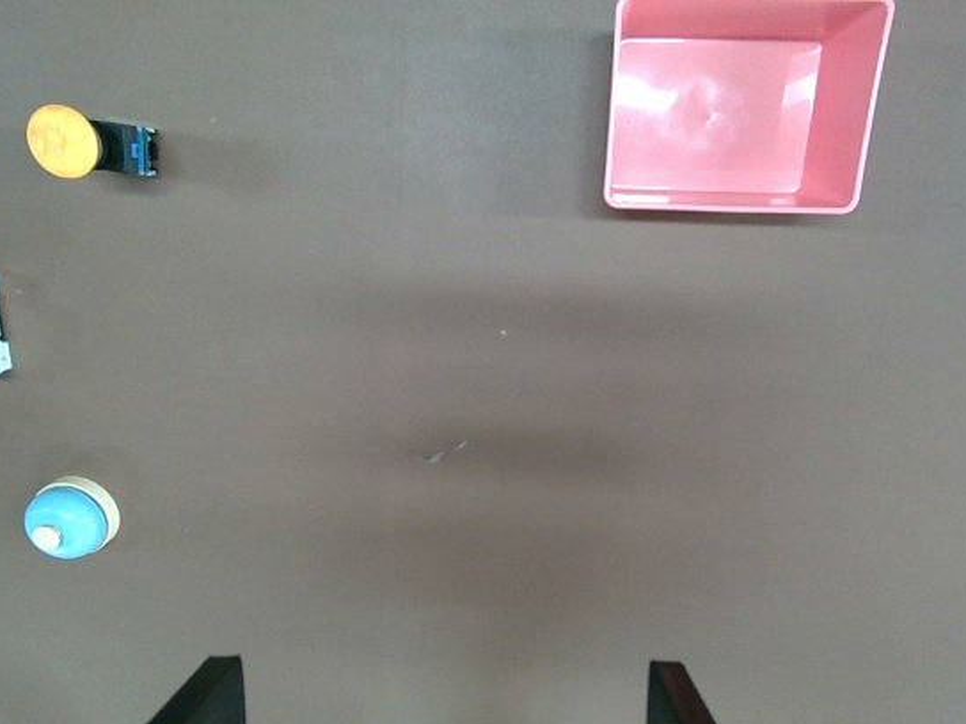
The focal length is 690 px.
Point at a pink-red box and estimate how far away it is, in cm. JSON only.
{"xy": [743, 105], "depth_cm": 43.4}
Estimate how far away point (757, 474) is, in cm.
52.0
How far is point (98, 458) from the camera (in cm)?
53.5
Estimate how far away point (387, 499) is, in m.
0.538
